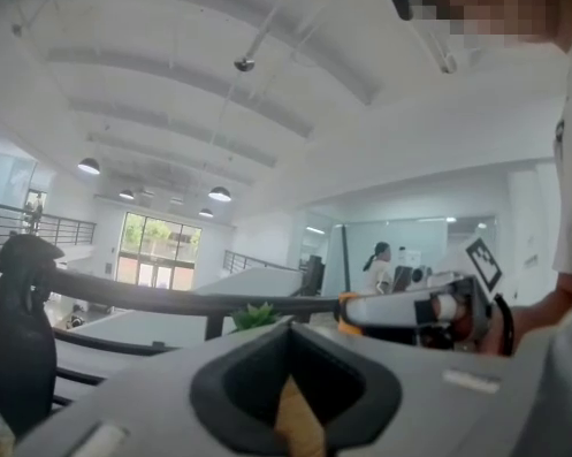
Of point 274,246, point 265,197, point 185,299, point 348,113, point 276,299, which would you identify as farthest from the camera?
point 265,197

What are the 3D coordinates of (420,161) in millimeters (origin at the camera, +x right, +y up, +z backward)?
(1396, 713, -1506)

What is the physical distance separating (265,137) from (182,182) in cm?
393.2

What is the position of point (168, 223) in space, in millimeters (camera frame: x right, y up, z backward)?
(-4409, 221, -5799)

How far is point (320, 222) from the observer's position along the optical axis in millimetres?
4786

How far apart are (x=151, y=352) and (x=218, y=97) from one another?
3.738 metres

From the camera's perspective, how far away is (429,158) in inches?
55.93

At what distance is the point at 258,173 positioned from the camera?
207.05 inches

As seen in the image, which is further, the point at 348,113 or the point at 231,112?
the point at 231,112

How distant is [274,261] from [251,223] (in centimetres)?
207.5

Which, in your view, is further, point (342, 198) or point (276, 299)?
point (342, 198)

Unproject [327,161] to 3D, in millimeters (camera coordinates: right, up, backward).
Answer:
(706, 1146, -2856)

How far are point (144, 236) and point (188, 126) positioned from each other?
14.543 feet

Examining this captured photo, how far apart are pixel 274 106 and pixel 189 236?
5449 mm

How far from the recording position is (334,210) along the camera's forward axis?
4490 mm

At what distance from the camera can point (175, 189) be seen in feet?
18.723

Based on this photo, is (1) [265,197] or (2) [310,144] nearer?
(2) [310,144]

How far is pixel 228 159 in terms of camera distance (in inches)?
174.10

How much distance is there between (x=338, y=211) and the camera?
453.7 cm

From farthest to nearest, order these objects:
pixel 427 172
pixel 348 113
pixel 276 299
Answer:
pixel 348 113 > pixel 427 172 > pixel 276 299

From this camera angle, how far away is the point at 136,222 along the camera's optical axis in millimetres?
5328

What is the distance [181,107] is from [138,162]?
3060mm

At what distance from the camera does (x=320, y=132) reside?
10.537 ft
